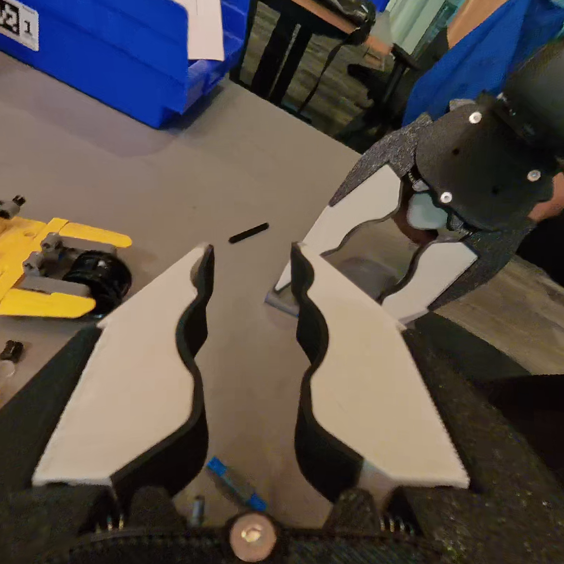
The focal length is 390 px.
<question>Which one is closer up, the black wheel near (105,279) or the table near (94,133)?</question>
<answer>The black wheel.</answer>
<question>Which one is closer up, the spot at pixel (529,472) or the spot at pixel (486,81)?</question>
<answer>The spot at pixel (529,472).</answer>
<question>Which one is closer up, the spot at pixel (269,76) or the spot at pixel (39,341)?</question>
<answer>The spot at pixel (39,341).</answer>
<question>Which one is closer up, the spot at pixel (511,22) or the spot at pixel (388,344)?</question>
<answer>The spot at pixel (388,344).</answer>
<question>Find the distance between the spot at pixel (529,472) and the table near (94,133). In millimeters, please. A rough figure will do. Say it as you would aloud.</question>
<answer>Three hundred forty-four millimetres.</answer>
